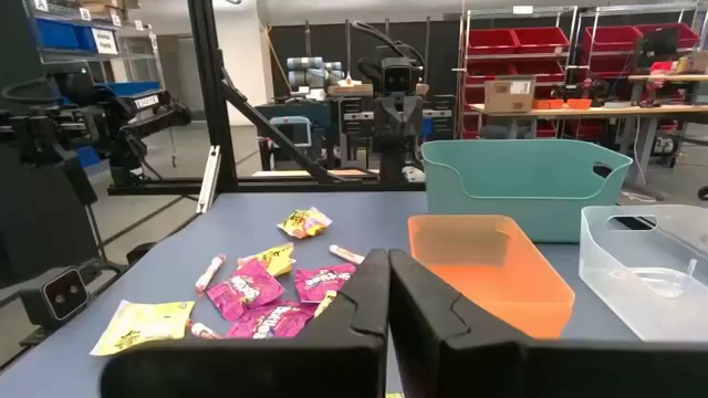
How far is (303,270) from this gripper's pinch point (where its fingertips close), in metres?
0.360

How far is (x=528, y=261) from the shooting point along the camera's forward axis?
36.9 cm

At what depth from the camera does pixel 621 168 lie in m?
0.459

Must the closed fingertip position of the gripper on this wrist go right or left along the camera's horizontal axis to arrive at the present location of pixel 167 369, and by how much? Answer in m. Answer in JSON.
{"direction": "left", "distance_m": 0.029}

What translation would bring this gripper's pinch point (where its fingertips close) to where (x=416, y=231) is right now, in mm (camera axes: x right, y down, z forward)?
(65, 20, 341)

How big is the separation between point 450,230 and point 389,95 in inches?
9.96

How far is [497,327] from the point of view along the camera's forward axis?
0.062 meters

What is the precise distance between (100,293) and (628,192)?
147.82 inches

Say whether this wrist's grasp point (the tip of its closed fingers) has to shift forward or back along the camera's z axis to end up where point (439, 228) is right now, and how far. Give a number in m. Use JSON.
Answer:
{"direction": "forward", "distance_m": 0.340}

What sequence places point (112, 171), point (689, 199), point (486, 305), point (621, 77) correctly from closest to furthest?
point (486, 305) → point (112, 171) → point (689, 199) → point (621, 77)

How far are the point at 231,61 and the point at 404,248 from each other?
16.065 feet

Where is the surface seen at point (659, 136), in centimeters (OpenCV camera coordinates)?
(291.8, -61.7, 341.7)

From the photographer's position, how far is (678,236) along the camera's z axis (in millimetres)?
418

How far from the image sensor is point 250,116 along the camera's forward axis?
72.7cm

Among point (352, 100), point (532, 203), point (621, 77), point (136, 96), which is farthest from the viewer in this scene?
point (621, 77)

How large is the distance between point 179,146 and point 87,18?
1.819 meters

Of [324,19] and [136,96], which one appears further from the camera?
[324,19]

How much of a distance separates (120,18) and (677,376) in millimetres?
4569

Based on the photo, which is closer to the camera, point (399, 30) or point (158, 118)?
point (158, 118)

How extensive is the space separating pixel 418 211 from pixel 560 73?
4048 millimetres

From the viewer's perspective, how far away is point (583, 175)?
574 mm

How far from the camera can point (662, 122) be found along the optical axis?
3.406 meters

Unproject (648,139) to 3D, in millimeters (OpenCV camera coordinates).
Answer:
(2575, -536, 3130)

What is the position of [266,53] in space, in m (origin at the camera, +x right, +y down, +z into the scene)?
(-1.167, -1.904, 4.628)

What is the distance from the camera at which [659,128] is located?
3459 millimetres

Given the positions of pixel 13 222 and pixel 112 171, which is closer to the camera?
pixel 112 171

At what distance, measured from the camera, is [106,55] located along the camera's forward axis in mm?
3177
